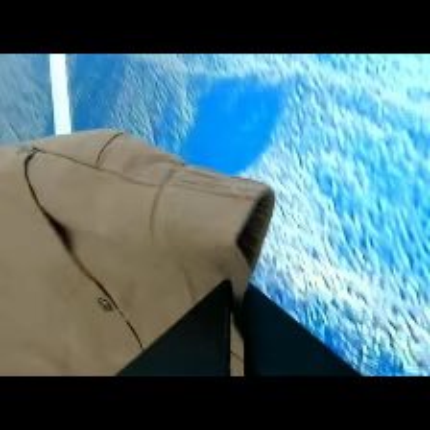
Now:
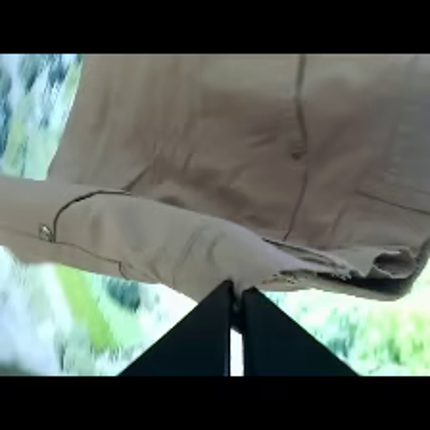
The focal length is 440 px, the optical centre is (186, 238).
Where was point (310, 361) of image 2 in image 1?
on the gripper
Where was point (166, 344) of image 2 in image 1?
on the gripper
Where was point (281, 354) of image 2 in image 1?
on the gripper
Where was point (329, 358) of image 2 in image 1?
on the gripper
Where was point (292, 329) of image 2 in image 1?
on the gripper
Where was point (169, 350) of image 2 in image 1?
on the gripper
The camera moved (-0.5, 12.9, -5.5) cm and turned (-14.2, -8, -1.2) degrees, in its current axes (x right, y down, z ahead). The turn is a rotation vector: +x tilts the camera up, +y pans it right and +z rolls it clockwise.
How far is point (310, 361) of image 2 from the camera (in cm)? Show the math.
Same point in image 1: it moves with the camera, so can't triangulate
Estimated depth ≈ 10.4 cm
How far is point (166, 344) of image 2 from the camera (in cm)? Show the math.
Same point in image 1: it moves with the camera, so can't triangulate
Estimated depth ≈ 11.3 cm
